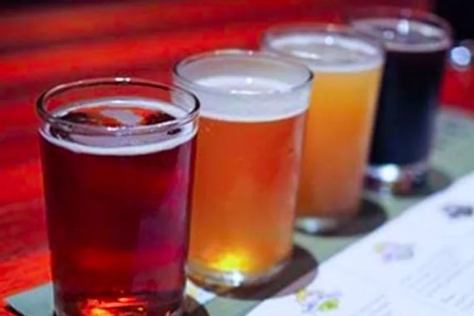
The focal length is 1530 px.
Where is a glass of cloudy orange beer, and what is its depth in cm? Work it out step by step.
Location: (244, 163)
Opposite edges: (237, 284), (250, 51)
Size in the image = √((250 − 237)² + (284 − 51)²) = 233 px
Real size ≈ 10.0 cm
Distance = focal length × real size / size in the image = 1530 × 10.0 / 233 = 65.7 cm
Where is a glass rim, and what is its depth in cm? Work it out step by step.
Location: (120, 128)
Opposite edges: (36, 105), (199, 108)
Size in the image = √((199 − 36)² + (108 − 105)²) = 163 px
Real size ≈ 6.3 cm
Distance = focal length × real size / size in the image = 1530 × 6.3 / 163 = 59.1 cm
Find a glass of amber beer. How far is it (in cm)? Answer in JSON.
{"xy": [116, 204], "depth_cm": 58.2}
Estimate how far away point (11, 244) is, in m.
0.67
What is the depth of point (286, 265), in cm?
67.8
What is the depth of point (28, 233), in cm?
68.1
